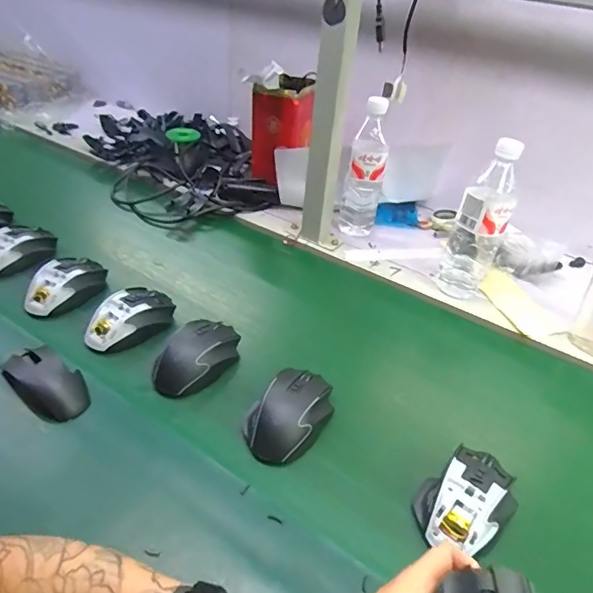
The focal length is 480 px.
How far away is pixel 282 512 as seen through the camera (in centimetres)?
43.5

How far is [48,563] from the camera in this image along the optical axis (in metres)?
0.313

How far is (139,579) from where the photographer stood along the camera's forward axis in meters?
0.312

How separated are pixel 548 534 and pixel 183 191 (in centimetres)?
87.3

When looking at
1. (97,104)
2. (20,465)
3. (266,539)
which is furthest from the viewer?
(97,104)

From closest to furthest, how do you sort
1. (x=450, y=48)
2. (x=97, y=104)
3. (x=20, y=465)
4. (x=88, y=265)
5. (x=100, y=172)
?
(x=20, y=465) → (x=88, y=265) → (x=450, y=48) → (x=100, y=172) → (x=97, y=104)

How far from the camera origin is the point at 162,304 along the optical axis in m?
0.617

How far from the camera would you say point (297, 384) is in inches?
20.04

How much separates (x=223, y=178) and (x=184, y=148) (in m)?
0.165

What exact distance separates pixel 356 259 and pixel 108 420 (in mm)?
440

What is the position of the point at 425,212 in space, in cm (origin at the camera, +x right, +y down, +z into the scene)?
(24.5, -16.0, 91.5)

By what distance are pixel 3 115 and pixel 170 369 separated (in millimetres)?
886

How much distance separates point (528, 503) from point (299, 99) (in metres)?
0.804

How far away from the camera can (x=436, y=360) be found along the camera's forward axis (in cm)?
88.5

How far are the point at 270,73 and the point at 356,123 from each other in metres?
0.165

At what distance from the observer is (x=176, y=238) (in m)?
0.821

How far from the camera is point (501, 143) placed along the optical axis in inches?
24.43

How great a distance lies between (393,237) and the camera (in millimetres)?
847

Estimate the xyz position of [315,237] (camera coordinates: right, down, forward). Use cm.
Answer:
(3.2, -9.8, 79.8)

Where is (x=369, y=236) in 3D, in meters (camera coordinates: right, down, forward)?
(0.128, -0.105, 0.850)

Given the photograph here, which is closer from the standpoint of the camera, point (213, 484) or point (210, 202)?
point (213, 484)

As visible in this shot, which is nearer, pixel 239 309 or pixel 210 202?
pixel 239 309

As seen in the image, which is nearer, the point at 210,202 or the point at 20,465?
the point at 20,465
